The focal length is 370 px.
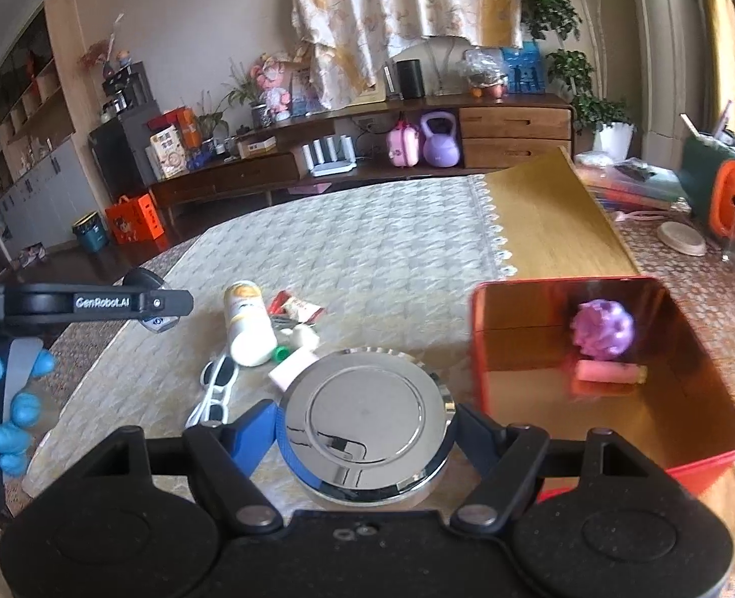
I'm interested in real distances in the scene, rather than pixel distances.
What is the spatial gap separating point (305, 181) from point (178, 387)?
1.709 m

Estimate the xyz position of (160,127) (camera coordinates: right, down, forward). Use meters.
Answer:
(-1.402, -1.184, 2.085)

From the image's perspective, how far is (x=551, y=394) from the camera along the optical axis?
0.875 feet

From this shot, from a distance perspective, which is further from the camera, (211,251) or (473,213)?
(211,251)

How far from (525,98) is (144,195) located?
7.523 feet

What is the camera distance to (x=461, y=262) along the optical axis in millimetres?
440

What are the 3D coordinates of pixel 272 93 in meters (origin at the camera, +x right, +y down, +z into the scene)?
(-0.531, -1.168, 1.848)

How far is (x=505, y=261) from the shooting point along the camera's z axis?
42.7 cm

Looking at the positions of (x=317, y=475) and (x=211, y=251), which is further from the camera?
(x=211, y=251)

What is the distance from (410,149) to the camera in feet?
5.472

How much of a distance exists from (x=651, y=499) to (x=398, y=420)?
0.085m

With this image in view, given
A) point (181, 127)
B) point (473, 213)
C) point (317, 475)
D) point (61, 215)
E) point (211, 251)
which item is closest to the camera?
point (317, 475)

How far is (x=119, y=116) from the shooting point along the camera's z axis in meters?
1.856

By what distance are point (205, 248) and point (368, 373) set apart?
23.18 inches

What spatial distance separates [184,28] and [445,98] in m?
1.731

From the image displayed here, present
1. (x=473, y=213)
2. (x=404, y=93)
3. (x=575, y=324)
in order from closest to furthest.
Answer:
(x=575, y=324), (x=473, y=213), (x=404, y=93)

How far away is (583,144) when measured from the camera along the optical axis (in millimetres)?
1377

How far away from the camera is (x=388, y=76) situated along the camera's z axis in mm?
1690

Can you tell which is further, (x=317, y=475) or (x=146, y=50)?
(x=146, y=50)

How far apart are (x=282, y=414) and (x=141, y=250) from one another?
248.3cm

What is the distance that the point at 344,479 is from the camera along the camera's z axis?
0.108 meters

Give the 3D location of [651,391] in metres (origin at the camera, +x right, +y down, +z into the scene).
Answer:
(0.236, 0.073, 0.239)

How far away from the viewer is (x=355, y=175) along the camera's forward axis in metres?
1.817
